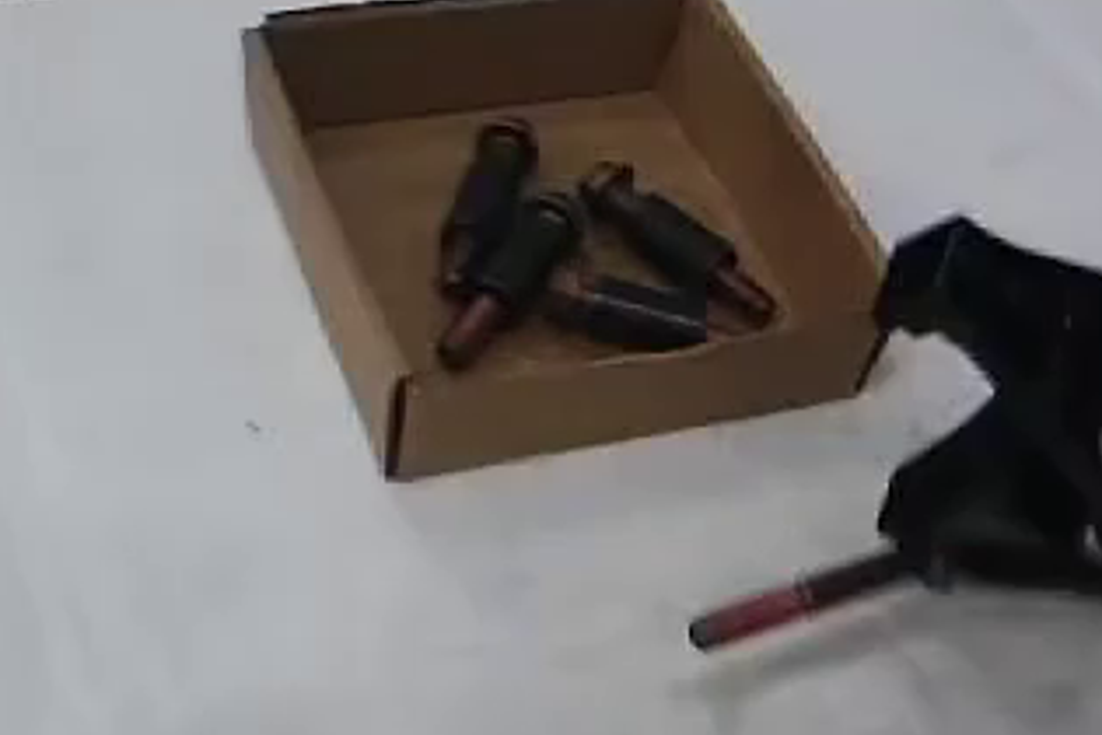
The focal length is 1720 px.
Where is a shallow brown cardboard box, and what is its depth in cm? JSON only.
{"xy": [634, 71], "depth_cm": 58.3}
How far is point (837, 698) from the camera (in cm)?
44.4
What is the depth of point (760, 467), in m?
0.492
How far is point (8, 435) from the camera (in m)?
0.459
